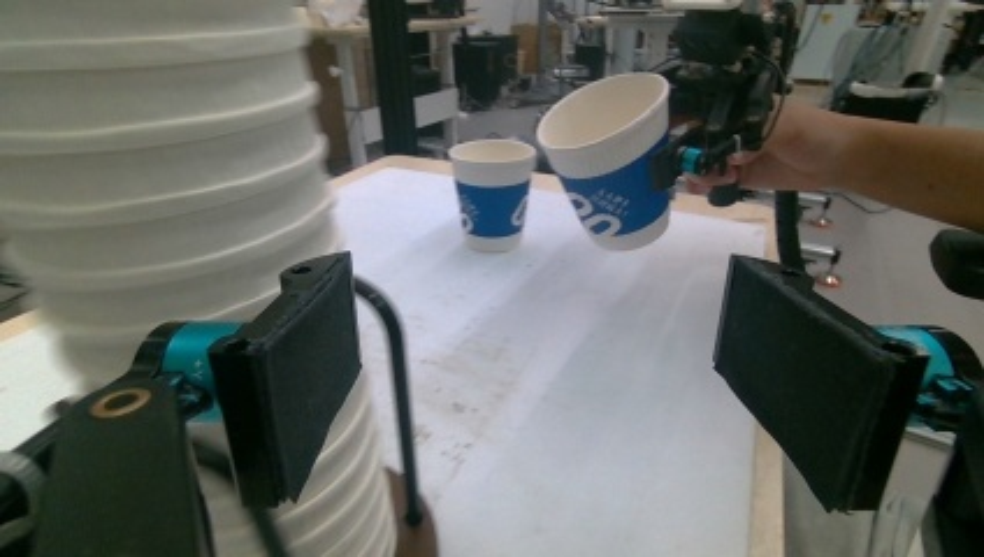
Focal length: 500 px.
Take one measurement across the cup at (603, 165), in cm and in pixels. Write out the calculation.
Real span ≈ 12.2 cm
Edges: (603, 80), (603, 247)
Apparent span = 247 - 80 = 167 px
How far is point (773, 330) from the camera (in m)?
0.08
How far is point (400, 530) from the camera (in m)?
0.22
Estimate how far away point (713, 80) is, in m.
0.33
